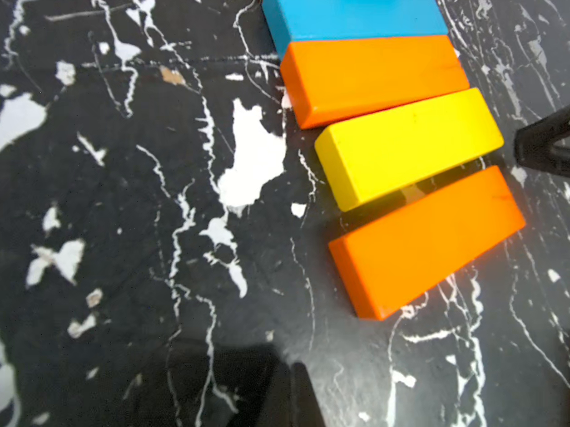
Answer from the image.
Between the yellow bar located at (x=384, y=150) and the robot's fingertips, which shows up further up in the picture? the yellow bar located at (x=384, y=150)
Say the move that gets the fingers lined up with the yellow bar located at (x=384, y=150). 3.6 cm right and 5.2 cm up
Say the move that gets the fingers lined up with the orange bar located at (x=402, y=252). 4.0 cm right and 2.5 cm up
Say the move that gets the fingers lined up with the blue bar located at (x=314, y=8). 1.0 cm right and 9.9 cm up
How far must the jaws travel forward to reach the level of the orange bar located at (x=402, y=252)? 2.9 cm
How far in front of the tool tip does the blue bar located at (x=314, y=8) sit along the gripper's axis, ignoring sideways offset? 8.5 cm
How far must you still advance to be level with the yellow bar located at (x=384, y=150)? 5.3 cm
